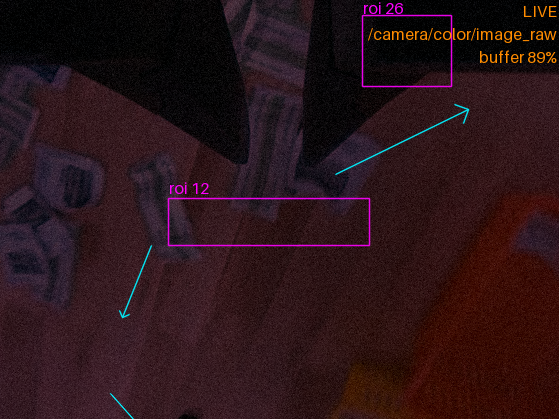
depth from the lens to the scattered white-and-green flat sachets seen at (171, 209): 272 mm
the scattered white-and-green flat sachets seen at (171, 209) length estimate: 79 mm
